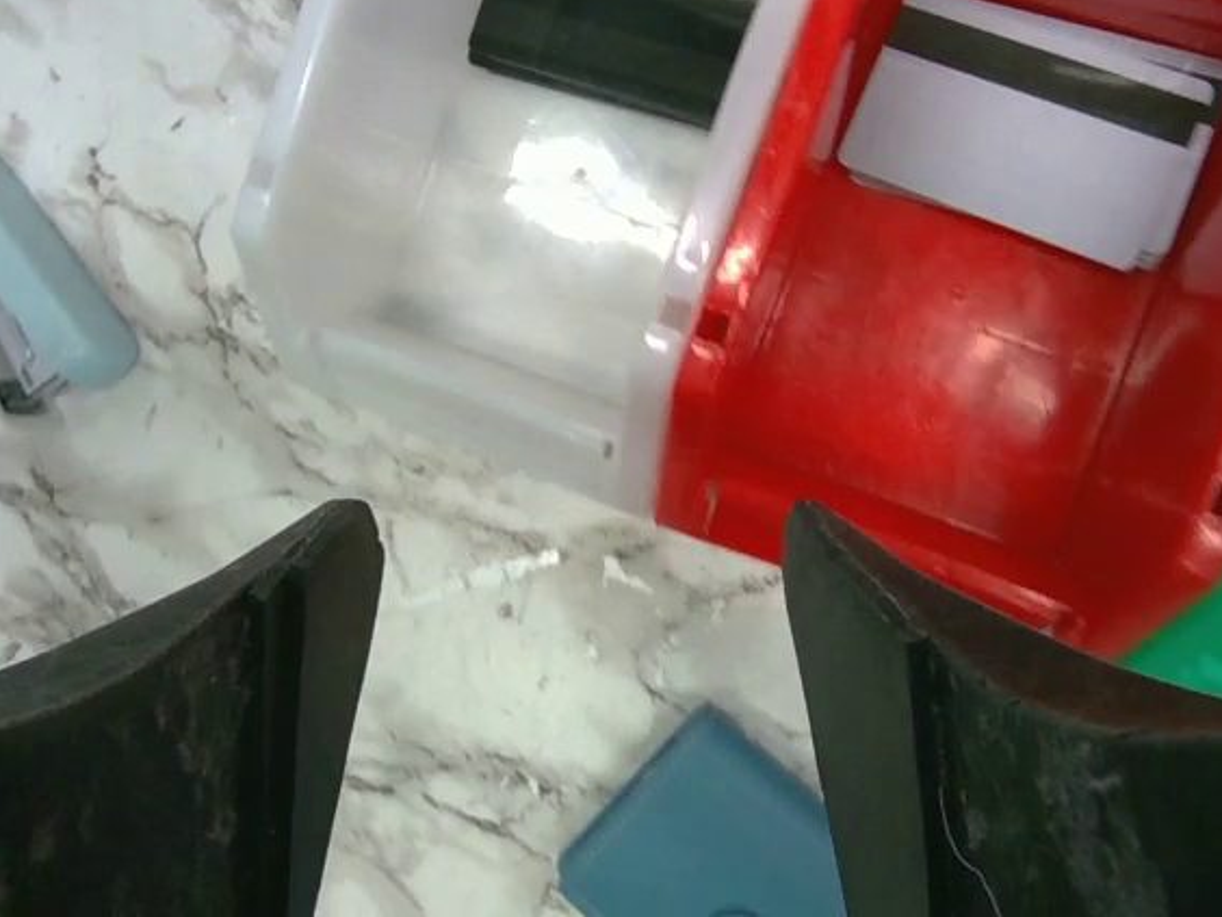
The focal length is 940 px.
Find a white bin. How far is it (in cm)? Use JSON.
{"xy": [486, 217], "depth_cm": 30.6}
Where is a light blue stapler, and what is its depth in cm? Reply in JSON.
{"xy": [33, 332], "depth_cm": 31.0}
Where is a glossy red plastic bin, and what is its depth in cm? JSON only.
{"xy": [1015, 397], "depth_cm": 27.2}
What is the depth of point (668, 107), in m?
0.287
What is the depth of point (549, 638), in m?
0.304
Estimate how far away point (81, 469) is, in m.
0.340
